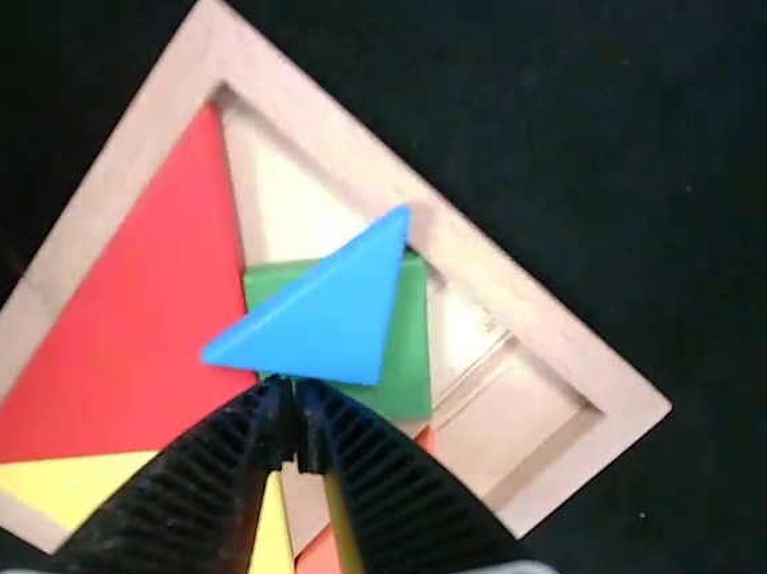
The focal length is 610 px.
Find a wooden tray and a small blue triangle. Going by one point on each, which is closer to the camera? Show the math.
Wooden tray: pixel (539, 404), depth ≈ 14.0 cm
Small blue triangle: pixel (321, 329), depth ≈ 11.9 cm
Compare the depths: 11.9 < 14.0
Closer: small blue triangle
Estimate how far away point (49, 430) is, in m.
0.14
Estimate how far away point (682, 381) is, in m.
0.14
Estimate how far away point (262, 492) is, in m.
0.11
